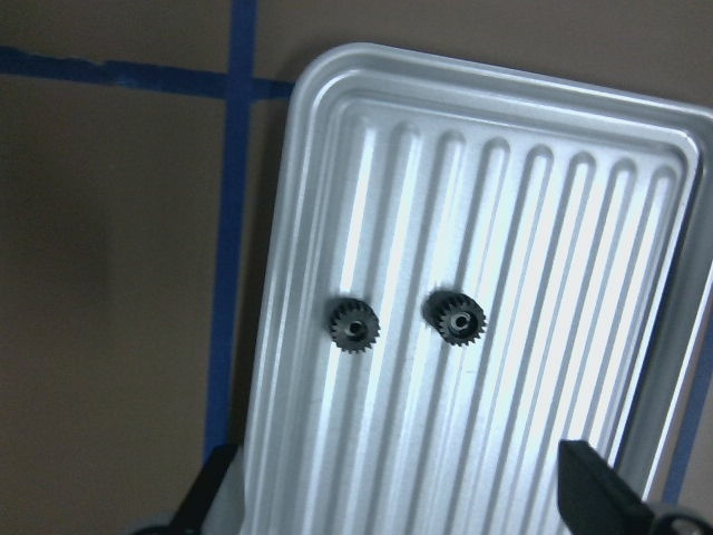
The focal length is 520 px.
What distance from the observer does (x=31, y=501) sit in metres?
0.236

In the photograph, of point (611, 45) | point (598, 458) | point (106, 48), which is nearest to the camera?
point (598, 458)

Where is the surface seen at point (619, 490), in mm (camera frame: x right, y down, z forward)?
(58, 50, 115)

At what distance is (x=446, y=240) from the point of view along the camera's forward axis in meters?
0.230

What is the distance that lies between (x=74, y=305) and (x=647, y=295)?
0.260 metres

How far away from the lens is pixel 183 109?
207mm

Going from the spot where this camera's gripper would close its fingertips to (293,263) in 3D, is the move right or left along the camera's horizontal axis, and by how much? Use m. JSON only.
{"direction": "left", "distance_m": 0.040}

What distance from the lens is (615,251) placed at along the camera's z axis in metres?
0.240

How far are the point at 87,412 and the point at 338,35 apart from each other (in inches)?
7.68

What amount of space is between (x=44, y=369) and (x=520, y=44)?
24.6 cm

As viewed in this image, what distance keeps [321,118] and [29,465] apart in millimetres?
202

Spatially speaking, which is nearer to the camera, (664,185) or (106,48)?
(106,48)

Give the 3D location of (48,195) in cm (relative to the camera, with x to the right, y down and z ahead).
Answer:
(-12.5, -2.9, 20.8)

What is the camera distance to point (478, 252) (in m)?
0.233

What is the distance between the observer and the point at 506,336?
243mm

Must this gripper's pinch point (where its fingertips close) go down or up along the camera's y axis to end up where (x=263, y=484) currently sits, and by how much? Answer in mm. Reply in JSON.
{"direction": "down", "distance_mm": 42}

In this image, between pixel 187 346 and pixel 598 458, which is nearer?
pixel 598 458

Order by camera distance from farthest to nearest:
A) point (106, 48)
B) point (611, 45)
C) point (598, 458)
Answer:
point (611, 45) > point (106, 48) > point (598, 458)

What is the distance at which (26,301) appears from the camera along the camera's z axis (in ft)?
0.711

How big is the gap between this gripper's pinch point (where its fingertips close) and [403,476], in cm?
10.3

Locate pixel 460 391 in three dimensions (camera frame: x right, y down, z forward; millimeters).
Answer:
(48, 59, 247)

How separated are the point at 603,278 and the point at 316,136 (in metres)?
0.147

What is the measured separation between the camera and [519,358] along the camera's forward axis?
0.247 m

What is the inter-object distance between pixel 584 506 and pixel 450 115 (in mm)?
154

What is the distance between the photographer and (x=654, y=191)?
23.6 cm

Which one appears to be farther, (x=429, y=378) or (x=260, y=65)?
(x=429, y=378)

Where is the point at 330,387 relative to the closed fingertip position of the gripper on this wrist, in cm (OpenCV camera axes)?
(-2.5, -0.2, 7.9)
